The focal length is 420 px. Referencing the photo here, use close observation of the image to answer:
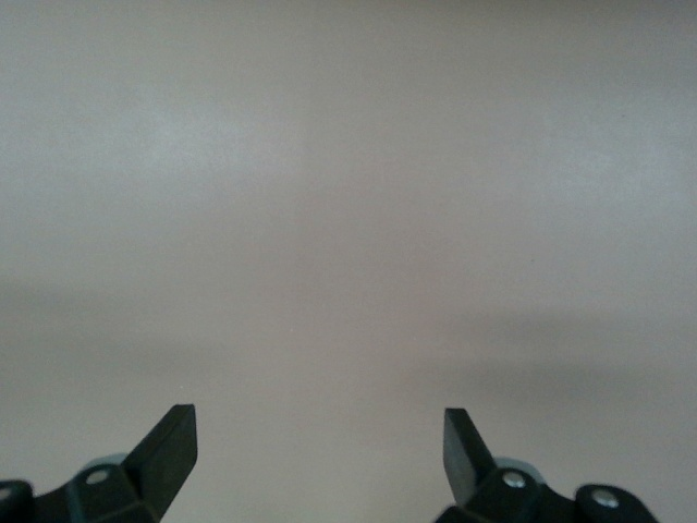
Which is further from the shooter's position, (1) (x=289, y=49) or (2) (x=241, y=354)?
(2) (x=241, y=354)

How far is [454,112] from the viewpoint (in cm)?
49.5

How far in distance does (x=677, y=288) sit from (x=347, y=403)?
435mm

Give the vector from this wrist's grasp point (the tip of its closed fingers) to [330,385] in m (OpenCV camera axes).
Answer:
(-0.016, 0.099, 0.384)

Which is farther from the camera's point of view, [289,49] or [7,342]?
[7,342]

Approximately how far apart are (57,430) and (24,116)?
16.41 inches

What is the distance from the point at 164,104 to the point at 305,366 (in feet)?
1.211

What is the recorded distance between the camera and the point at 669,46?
47.5cm

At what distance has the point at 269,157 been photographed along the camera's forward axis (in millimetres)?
511

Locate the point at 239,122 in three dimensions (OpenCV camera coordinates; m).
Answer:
(-0.135, -0.170, 0.507)

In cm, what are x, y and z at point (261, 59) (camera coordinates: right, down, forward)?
(-10.6, -24.1, 49.6)

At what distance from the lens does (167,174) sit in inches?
20.45

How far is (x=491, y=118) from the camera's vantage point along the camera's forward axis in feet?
1.621

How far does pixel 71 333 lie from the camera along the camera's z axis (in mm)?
554

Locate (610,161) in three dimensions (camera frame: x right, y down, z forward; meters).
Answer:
(0.307, -0.120, 0.495)

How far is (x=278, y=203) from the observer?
518mm

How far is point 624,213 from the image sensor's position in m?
0.502

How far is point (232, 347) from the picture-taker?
1.793 ft

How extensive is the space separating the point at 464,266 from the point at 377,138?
18.8 centimetres

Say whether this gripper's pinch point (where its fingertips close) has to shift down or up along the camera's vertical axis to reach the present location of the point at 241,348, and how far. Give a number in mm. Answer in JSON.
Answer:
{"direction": "down", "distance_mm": 50}

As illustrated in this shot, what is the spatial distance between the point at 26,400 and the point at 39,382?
33 mm

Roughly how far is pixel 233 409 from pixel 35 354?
0.909 ft

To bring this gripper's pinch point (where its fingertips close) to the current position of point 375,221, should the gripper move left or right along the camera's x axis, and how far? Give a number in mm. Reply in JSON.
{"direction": "right", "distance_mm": 40}

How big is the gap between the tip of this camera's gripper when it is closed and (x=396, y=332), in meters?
0.378

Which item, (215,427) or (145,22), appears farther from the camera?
(215,427)
